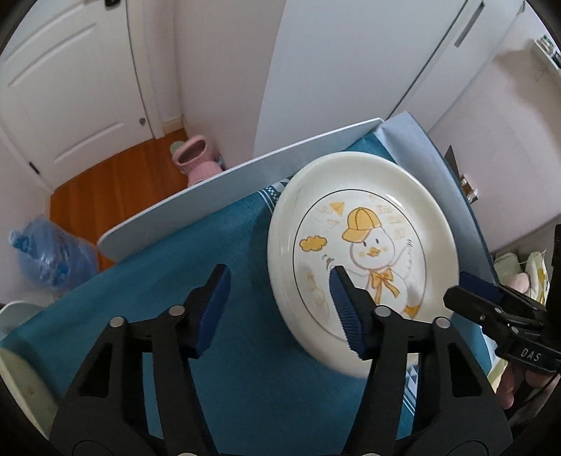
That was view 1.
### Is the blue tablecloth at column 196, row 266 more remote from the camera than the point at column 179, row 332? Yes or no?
yes

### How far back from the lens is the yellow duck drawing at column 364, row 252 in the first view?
roughly 148 mm

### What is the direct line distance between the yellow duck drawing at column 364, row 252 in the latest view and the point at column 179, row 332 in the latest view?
roughly 130 mm

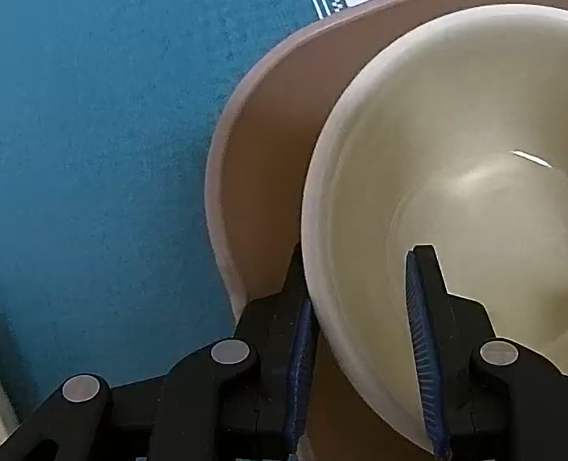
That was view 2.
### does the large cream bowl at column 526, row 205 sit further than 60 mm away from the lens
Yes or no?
yes

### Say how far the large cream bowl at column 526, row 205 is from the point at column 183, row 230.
roughly 112 mm

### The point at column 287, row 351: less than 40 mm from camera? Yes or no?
no

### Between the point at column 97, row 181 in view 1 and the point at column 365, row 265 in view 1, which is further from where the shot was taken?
the point at column 97, row 181 in view 1

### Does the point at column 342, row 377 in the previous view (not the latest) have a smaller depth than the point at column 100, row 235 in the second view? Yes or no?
yes

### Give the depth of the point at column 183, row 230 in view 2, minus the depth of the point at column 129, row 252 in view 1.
52 mm

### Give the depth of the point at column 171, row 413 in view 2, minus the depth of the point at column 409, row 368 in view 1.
-52 mm

